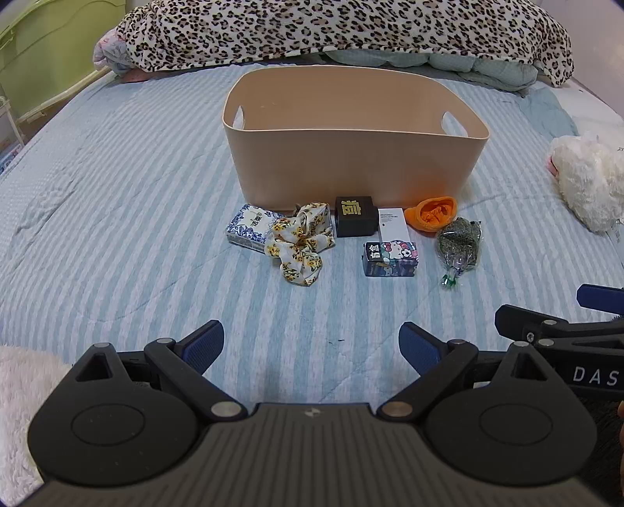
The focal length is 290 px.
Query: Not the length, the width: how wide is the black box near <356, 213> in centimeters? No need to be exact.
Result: 4 centimeters
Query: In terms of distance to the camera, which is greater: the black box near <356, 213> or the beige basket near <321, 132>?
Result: The black box
